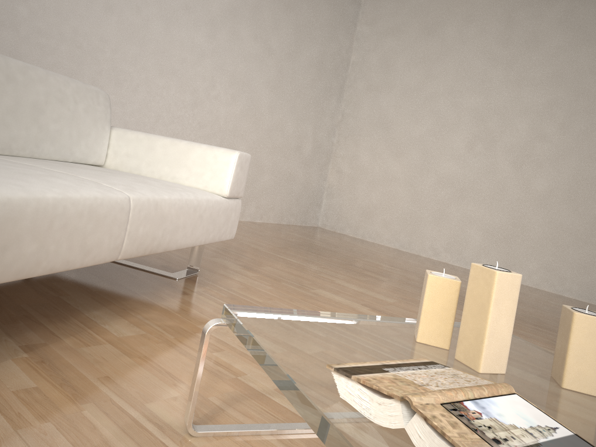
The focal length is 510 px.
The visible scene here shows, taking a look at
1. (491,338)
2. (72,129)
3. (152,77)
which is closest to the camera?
(491,338)

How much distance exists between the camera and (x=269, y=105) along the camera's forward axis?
4774 mm

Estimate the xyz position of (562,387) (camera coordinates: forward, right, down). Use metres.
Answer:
(0.98, 0.47, 0.29)

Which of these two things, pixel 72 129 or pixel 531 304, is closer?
pixel 72 129

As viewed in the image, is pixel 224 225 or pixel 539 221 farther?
pixel 539 221

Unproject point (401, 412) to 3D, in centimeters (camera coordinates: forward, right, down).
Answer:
(64, 12, 22)

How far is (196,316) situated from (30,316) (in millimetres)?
505

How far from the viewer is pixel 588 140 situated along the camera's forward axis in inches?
160

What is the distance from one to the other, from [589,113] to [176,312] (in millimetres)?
3772

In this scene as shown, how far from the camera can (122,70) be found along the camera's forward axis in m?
3.58

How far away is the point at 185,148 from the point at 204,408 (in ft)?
4.19

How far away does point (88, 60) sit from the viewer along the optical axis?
3.38 metres

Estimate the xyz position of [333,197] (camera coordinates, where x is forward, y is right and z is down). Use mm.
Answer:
(5639, 384, -291)

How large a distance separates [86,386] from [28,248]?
1.05 ft

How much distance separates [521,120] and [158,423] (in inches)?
165

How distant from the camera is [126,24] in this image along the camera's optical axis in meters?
3.51

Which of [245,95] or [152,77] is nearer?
[152,77]

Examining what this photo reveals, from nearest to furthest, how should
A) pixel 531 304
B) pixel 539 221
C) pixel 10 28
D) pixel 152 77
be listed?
pixel 10 28
pixel 531 304
pixel 152 77
pixel 539 221

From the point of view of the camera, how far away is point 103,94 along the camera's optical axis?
7.39 feet

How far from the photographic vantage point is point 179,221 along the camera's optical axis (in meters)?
1.77

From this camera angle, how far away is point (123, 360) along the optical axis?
1333 mm

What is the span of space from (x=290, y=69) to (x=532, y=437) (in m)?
4.60

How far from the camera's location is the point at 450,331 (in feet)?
3.49
